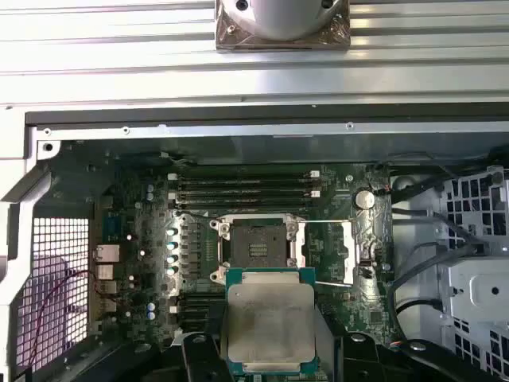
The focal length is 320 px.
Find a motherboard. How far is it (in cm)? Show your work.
Position in the image: (180, 223)
Edge pixels: (97, 256), (392, 251)
Size in the image = sqrt((392 - 97)**2 + (256 - 251)**2) = 295 px
Actual size ~ 29.9 cm
Distance = focal length * actual size / size in the image = 320 * 29.9 / 295 = 32.4 cm
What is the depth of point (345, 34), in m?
0.365
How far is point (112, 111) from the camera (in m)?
0.195
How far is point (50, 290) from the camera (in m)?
0.246
